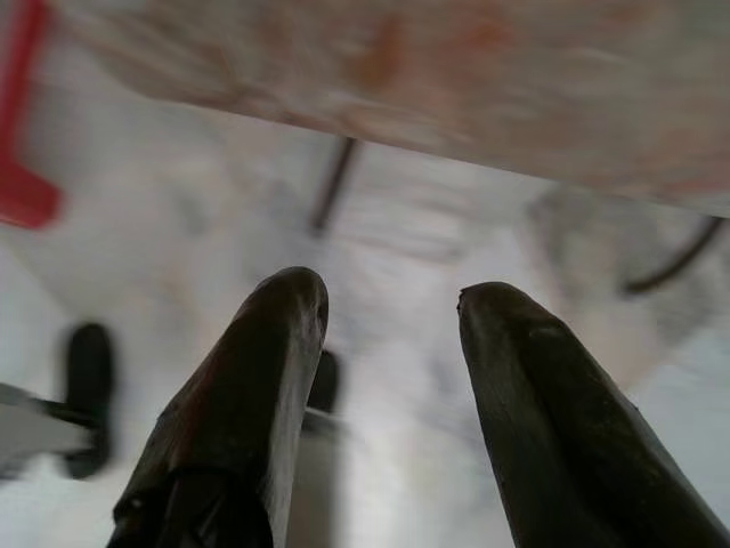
Input: Say the depth of the spot at pixel (419, 385). Use m.
Output: ~0.654 m
Input: How far into the scene is the spot at pixel (388, 270), counting from the camera in m?
Output: ~0.655 m
Input: Which is at a greater distance from the camera, the spot at pixel (276, 371) or the spot at pixel (278, 223)?
Output: The spot at pixel (278, 223)
Input: For the spot at pixel (72, 456) and the spot at pixel (253, 361), which is farther from the camera?
Output: The spot at pixel (72, 456)
Input: Straight-line distance, the spot at pixel (388, 270) to the spot at pixel (419, 385) in m?
Output: ~0.170 m
